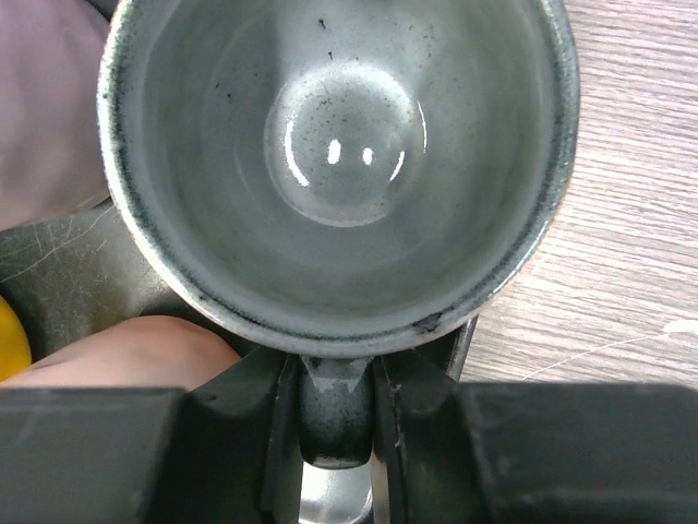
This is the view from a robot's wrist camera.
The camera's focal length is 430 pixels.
> is the grey-green cup at [338, 164] behind point [443, 274] depth-wise
Write 1 for yes and 0 for no.
1
> Compare point [80, 155] with point [532, 287]: which one is closer to the camera?
It looks like point [80, 155] is nearer.
> i need the depth for point [61, 369]
I need it in cm.
I'd estimate 12.5 centimetres.
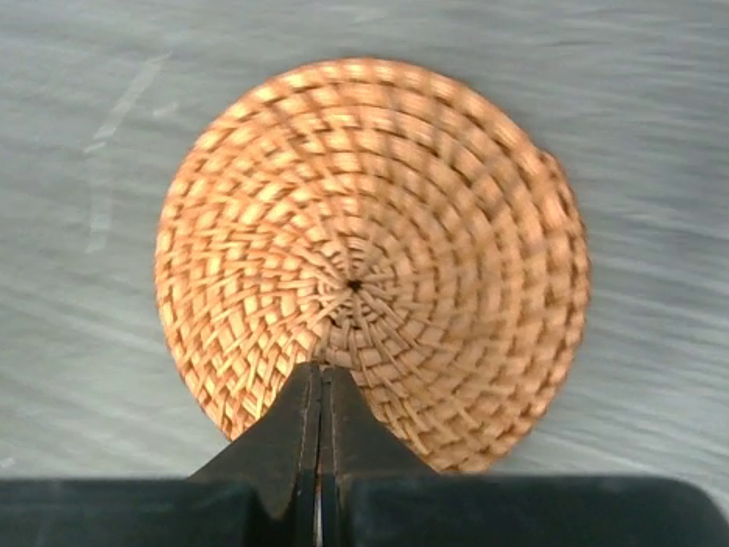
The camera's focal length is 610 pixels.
> i need the depth for the woven coaster at [377, 257]
I need it in cm.
I'd estimate 14.6 centimetres.
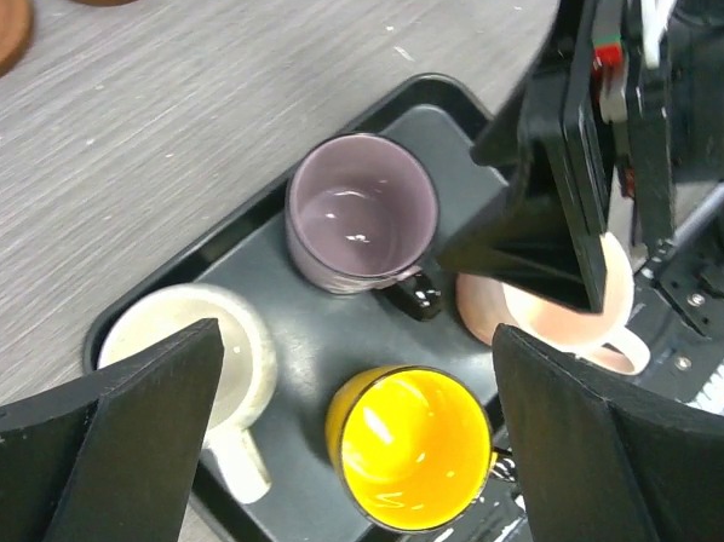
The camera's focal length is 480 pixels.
> i need the depth for the cream cup at [248, 378]
I need it in cm.
I'd estimate 24.5 centimetres.
